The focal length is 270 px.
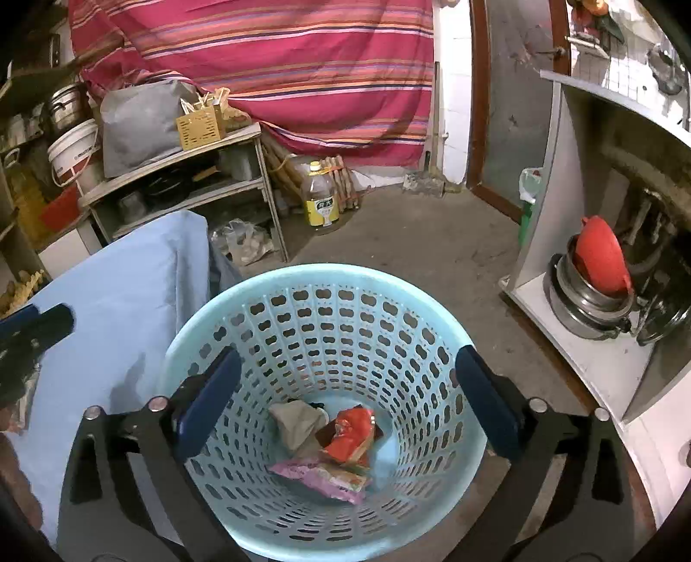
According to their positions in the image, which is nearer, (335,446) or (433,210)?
(335,446)

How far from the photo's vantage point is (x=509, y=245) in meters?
1.093

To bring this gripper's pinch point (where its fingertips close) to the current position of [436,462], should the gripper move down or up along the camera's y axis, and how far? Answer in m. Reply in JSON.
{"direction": "down", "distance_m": 0.110}

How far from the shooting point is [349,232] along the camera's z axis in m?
1.236

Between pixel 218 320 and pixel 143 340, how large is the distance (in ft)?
0.352

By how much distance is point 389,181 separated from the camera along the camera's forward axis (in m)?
1.534

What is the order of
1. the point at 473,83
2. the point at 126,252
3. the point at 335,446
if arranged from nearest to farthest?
the point at 335,446
the point at 126,252
the point at 473,83

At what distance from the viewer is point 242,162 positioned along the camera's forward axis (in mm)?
859

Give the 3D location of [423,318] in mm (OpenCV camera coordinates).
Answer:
(69, 37, 224)

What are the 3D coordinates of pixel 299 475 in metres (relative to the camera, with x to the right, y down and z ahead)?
(-0.056, 0.246, 0.257)

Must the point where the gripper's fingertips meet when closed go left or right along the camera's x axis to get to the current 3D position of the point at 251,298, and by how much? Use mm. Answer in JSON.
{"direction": "left", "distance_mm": 93}

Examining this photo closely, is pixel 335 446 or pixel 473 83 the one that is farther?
pixel 473 83

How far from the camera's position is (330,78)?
3.333ft

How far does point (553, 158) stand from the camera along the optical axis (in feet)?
1.372

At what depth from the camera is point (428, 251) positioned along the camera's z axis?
3.598 feet

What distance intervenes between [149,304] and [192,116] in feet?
2.474

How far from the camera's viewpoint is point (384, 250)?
112.2 cm

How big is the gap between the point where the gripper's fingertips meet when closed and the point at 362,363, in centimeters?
20.8

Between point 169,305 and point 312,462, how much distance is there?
263mm

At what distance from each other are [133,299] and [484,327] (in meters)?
0.904

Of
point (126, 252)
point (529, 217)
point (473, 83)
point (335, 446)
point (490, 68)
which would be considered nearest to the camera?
point (335, 446)

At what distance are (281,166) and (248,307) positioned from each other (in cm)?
104.2

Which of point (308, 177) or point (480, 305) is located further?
point (308, 177)

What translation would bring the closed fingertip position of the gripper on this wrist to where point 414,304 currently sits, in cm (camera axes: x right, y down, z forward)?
(6.0, -1.2, 10.0)

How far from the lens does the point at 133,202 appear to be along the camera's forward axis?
0.799m

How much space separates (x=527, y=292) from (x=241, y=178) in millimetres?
1064

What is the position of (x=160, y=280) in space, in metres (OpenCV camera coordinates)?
(-0.250, 0.006, 0.298)
